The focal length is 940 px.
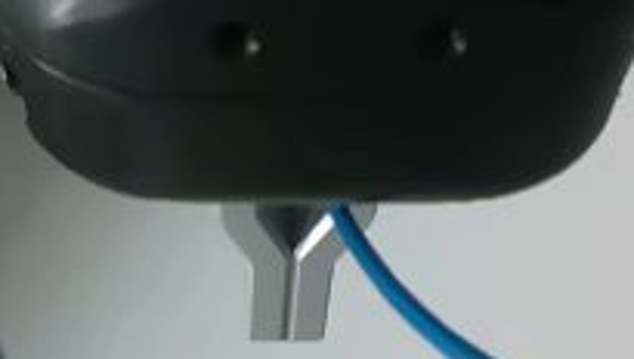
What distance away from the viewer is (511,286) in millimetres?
465

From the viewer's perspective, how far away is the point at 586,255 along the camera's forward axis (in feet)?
1.490

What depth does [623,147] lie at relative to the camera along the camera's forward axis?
487 mm

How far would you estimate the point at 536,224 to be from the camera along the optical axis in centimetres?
47.8

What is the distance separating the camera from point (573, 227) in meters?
0.467
